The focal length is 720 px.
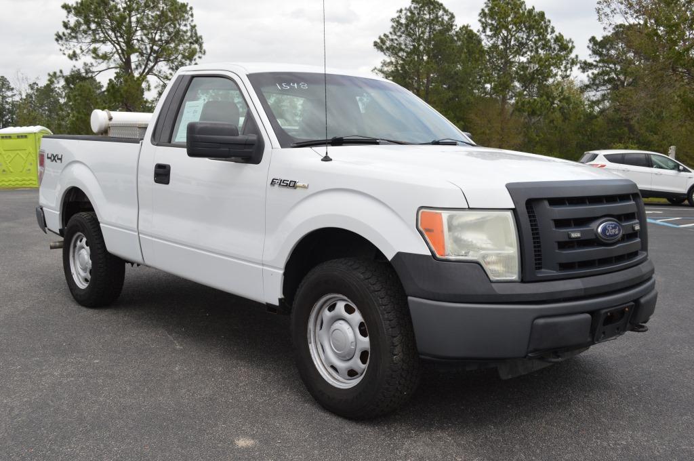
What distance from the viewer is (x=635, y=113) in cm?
2928

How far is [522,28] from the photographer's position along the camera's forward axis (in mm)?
48406

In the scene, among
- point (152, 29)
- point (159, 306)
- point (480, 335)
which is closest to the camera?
point (480, 335)

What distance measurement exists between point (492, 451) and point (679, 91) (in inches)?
890

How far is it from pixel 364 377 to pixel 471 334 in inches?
25.5

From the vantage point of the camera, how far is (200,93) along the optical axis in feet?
16.5

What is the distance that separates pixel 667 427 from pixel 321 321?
1.90m

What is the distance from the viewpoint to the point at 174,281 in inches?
291

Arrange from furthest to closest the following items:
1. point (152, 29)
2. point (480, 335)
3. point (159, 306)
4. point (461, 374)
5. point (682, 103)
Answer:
point (152, 29)
point (682, 103)
point (159, 306)
point (461, 374)
point (480, 335)

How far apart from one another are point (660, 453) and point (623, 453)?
18 cm

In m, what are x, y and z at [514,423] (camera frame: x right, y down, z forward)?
(0.88, 1.01, 3.77)

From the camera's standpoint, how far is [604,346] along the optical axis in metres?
5.23

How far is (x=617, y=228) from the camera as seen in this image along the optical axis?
3621mm

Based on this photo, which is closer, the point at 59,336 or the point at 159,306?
the point at 59,336

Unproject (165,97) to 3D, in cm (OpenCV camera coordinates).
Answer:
(-134, -99, 530)

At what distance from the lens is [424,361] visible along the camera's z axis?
366 centimetres

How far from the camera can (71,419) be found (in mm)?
3746

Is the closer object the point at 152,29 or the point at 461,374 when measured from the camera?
the point at 461,374

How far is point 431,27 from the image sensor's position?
170 ft

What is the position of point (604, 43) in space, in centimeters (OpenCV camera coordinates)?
(2014, -1462, 5606)

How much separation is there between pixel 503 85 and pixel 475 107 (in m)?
2.42

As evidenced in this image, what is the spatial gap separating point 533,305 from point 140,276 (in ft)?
17.6

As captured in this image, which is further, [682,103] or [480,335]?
[682,103]
